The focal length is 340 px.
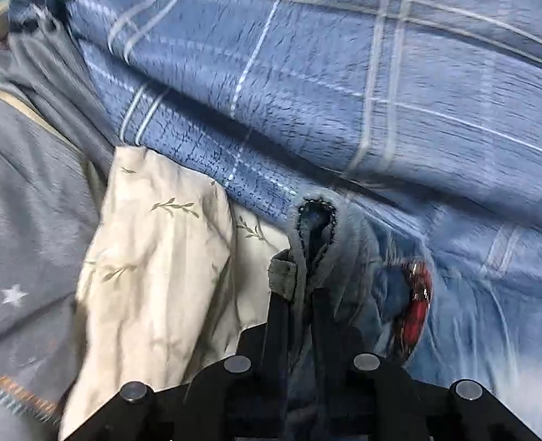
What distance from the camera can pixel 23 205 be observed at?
0.191m

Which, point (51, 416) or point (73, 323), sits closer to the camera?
point (51, 416)

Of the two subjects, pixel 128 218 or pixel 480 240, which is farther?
pixel 480 240

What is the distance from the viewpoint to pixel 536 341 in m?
0.256

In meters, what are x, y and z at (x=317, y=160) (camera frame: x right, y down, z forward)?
(0.030, -0.040, 0.215)

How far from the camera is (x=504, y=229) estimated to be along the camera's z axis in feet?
0.755

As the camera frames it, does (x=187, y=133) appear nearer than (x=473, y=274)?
Yes

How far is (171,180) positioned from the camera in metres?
0.222

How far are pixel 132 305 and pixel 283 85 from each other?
0.165 metres

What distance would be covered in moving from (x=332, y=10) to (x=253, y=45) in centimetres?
6.1

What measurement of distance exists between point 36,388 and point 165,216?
0.460 feet

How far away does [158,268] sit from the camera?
7.27 inches

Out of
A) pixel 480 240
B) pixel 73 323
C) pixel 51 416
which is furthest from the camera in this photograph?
pixel 480 240

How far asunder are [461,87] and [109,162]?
0.872 ft

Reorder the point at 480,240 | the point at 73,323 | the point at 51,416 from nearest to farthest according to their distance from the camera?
the point at 51,416 < the point at 73,323 < the point at 480,240

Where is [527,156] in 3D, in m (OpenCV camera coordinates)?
(0.196, -0.049, 0.198)

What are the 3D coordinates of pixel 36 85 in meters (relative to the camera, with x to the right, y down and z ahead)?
(-0.197, -0.109, 0.210)

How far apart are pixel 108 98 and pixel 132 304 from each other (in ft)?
0.500

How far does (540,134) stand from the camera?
0.632ft

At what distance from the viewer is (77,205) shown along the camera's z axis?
0.698ft

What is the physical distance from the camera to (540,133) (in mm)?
193

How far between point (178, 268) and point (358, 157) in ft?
0.433

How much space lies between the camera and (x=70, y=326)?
0.179 m
